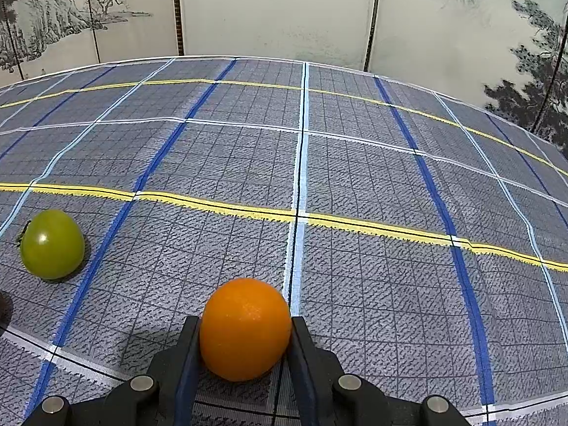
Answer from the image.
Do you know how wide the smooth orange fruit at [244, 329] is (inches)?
Best guess: 1.3 in.

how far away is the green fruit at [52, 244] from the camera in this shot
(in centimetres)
It's about 12.8 cm away.

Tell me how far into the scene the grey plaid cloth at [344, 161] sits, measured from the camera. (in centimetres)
I'd estimate 21.1 cm.

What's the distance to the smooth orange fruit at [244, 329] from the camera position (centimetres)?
I'd estimate 9.7 cm.

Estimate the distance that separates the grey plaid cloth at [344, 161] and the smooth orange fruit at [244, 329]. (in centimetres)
Around 16.5 cm.

